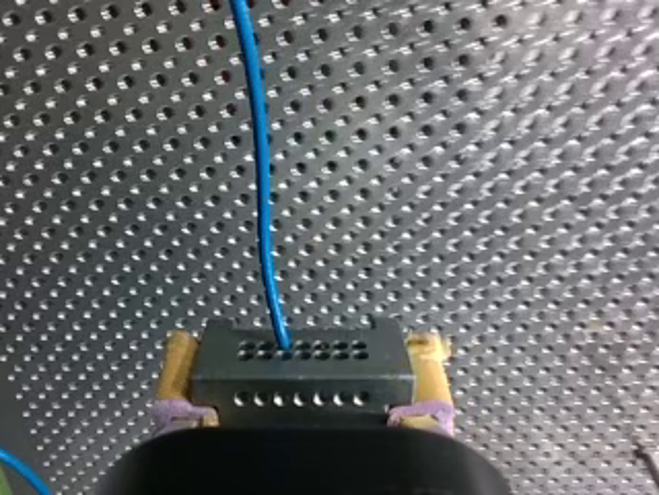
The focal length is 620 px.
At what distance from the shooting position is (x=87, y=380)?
492 mm

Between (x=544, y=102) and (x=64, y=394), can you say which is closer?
(x=544, y=102)

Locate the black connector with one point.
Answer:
[299,366]

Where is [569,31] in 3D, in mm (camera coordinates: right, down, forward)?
(134, -120, 359)

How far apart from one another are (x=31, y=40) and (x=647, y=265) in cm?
41.7

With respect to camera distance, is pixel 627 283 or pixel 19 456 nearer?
pixel 627 283

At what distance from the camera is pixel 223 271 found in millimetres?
440

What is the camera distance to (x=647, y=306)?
0.445m

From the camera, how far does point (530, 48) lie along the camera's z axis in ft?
1.194

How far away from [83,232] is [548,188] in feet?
1.028

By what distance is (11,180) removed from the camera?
409 mm

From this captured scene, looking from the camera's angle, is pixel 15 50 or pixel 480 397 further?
pixel 480 397

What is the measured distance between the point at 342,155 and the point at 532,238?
0.455 ft

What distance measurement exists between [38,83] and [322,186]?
0.187m

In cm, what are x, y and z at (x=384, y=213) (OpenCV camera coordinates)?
(3.6, -2.3, 41.5)

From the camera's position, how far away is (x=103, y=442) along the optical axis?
1.729 ft

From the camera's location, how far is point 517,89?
37.5cm

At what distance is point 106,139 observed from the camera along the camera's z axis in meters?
0.393
